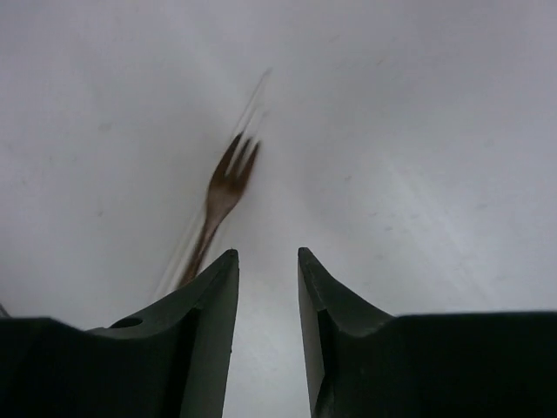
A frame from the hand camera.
Tell me if the tool tip is pointed at the copper fork with no more than 2.6 cm of miss. Return a boolean.
false

how far ahead along the gripper direction is the copper fork
Tell me briefly.
Close to 9.4 cm.

